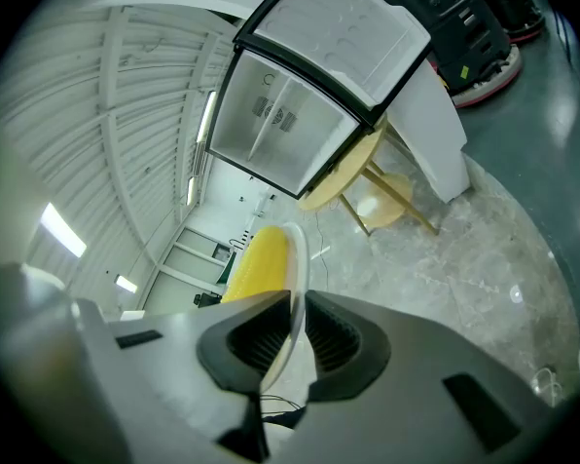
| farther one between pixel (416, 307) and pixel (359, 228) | pixel (359, 228) |
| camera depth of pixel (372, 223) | 79.3 centimetres |
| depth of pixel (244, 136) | 64.4 centimetres |
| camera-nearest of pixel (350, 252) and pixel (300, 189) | pixel (300, 189) |
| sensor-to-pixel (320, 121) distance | 54.7 centimetres |
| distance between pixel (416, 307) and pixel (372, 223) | 54.6 centimetres |
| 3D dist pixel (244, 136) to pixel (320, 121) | 38.0 centimetres |
